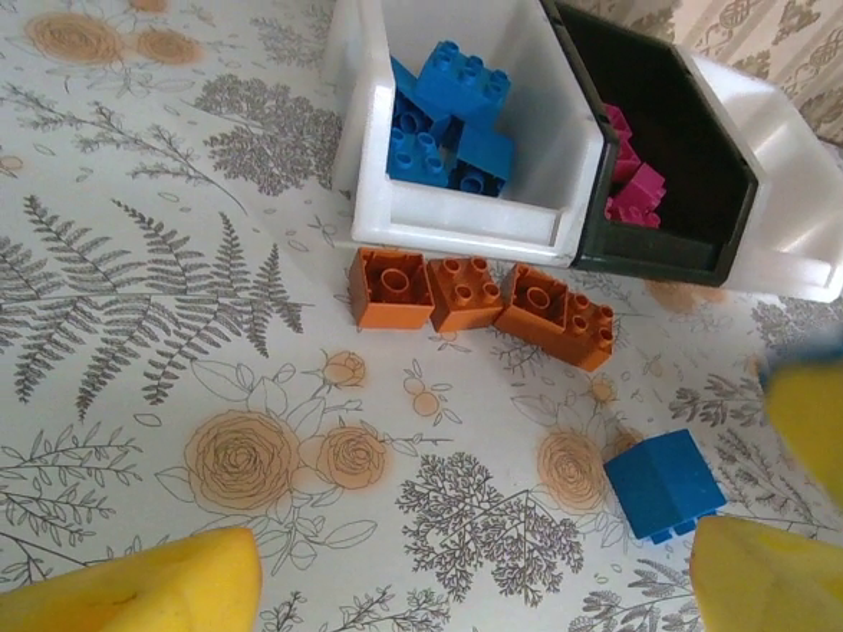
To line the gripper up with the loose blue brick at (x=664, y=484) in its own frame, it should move 87 millimeters to the right and 93 millimeters down.
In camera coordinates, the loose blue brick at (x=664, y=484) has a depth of 249 millimeters.
